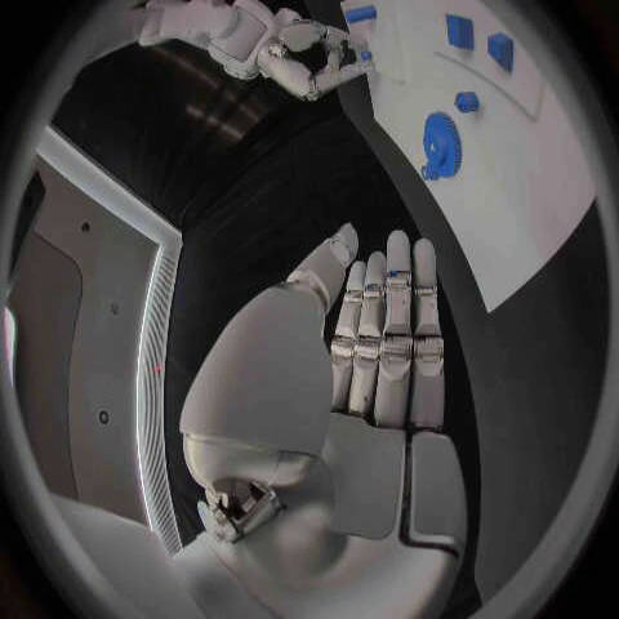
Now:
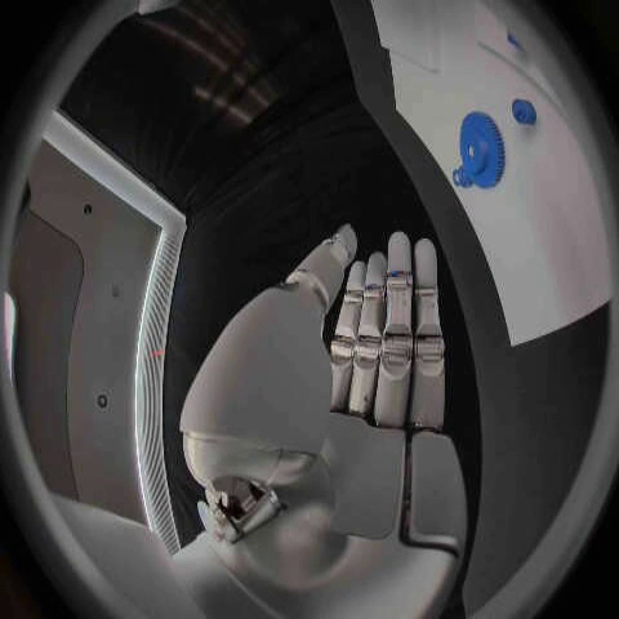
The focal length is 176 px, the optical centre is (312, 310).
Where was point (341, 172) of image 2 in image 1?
[330, 180]
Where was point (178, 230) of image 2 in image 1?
[175, 246]
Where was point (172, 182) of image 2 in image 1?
[168, 199]
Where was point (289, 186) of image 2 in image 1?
[281, 197]
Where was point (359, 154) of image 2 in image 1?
[346, 162]
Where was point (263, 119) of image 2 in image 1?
[254, 134]
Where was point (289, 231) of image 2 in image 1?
[283, 240]
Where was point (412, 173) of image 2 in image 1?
[392, 175]
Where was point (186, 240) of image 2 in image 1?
[183, 255]
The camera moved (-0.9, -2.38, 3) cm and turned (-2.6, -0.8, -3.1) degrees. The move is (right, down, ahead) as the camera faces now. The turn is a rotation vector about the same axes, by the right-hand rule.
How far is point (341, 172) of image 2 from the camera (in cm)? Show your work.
In image 1: (330, 180)
Lens distortion: too large to triangulate
Depth: about 77.4 cm
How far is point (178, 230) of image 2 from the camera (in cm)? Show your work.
In image 1: (175, 246)
Lens distortion: too large to triangulate
Depth: about 127.1 cm
